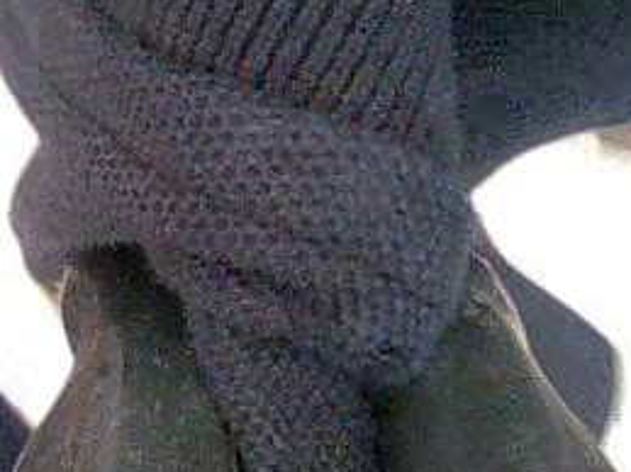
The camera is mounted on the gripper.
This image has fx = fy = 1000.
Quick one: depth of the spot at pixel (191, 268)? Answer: 6.6 cm
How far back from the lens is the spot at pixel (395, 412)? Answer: 6.6 cm
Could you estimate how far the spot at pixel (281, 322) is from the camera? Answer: 6.3 cm
